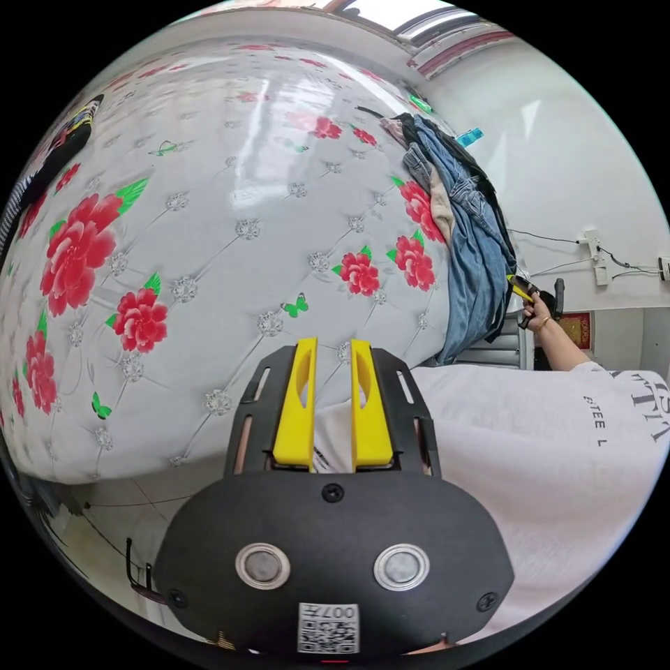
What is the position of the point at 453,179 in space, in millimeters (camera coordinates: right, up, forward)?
(316, 432, 366)

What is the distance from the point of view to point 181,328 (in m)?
0.17

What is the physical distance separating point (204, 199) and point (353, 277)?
23.4 cm

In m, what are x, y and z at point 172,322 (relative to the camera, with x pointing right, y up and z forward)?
(-0.175, 0.018, 0.164)

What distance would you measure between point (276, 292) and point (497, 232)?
0.61 meters

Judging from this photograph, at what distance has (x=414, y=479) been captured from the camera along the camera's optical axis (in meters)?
0.05

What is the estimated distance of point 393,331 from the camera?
305 millimetres

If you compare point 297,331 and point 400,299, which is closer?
point 297,331

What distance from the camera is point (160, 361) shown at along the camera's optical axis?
6.13 inches

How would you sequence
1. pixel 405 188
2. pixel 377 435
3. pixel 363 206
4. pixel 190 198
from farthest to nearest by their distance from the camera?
pixel 405 188 > pixel 363 206 > pixel 190 198 > pixel 377 435

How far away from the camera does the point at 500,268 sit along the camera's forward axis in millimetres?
398

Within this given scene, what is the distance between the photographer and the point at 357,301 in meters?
0.28

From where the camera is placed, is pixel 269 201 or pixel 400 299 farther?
pixel 400 299

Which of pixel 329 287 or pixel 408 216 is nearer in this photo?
pixel 329 287

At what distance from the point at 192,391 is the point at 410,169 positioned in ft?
2.10

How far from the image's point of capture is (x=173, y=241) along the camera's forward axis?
0.531 ft

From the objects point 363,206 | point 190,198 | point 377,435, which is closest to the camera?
point 377,435

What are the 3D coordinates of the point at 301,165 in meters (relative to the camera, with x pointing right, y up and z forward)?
(-0.057, 0.285, 0.242)

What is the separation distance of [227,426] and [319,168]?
404 millimetres

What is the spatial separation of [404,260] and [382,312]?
0.402 ft

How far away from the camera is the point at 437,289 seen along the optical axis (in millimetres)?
378

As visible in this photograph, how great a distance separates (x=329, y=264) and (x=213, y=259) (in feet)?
0.49

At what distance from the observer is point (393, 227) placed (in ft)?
1.08
